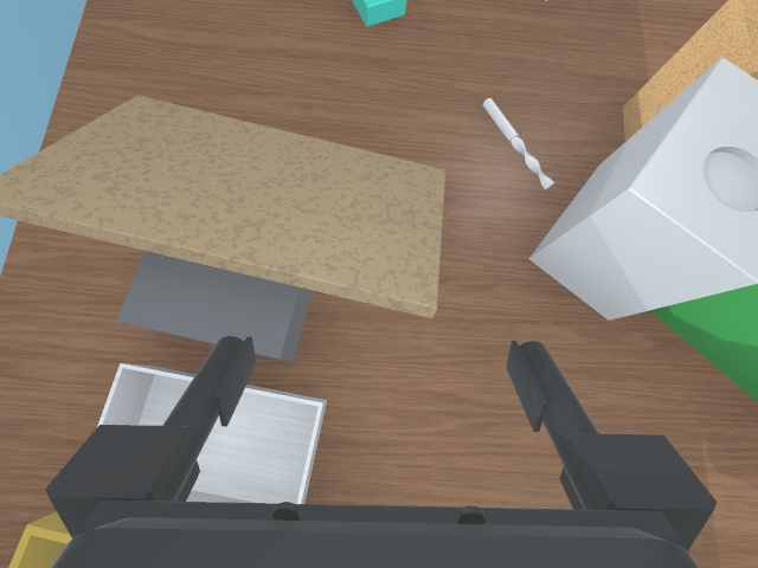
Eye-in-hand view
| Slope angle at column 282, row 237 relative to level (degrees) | 30 |
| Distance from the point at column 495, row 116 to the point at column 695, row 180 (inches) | 5 |
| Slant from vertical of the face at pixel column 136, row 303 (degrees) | 90 |
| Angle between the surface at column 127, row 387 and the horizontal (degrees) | 90 |
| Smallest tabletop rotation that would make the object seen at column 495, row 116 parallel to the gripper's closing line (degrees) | 58 |
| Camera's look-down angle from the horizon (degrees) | 75 |
